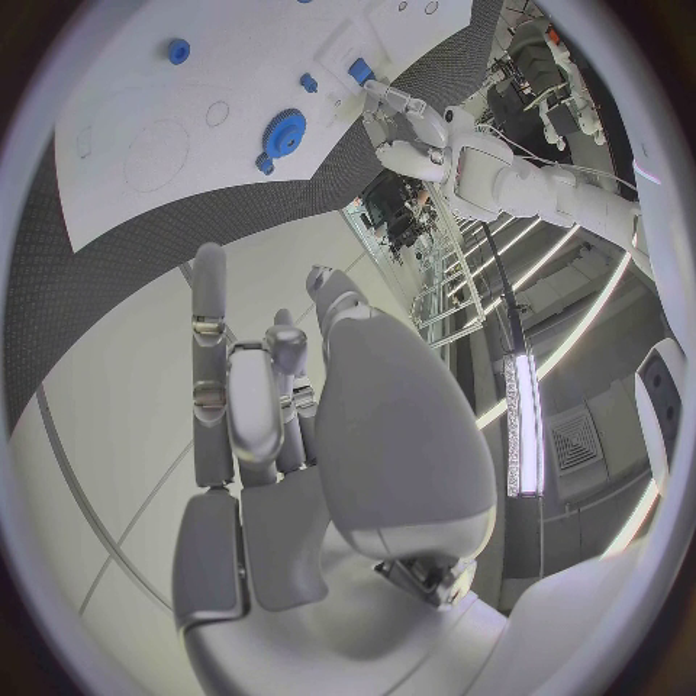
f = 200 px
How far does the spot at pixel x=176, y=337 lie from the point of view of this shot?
roughly 76.6 cm
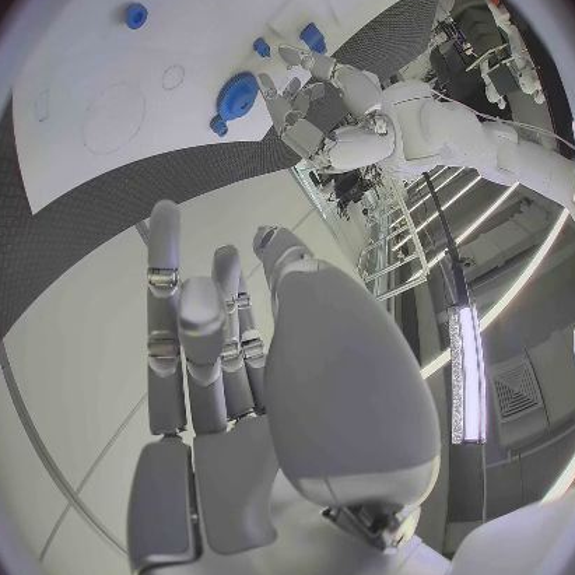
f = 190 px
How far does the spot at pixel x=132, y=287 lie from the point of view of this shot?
roughly 77.7 cm
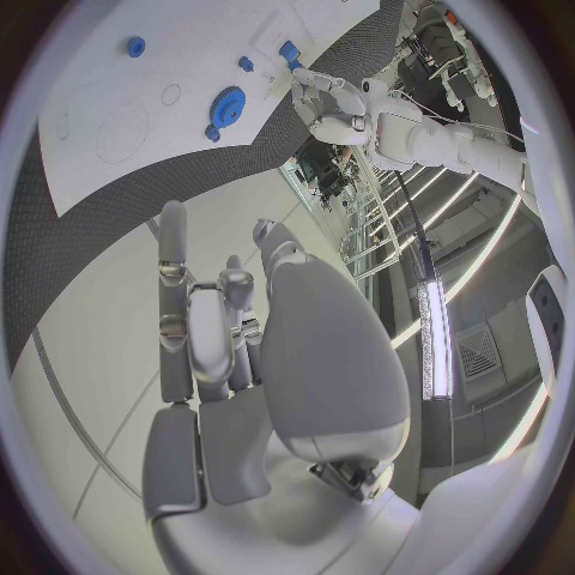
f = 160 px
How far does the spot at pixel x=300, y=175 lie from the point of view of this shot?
roughly 132.0 cm
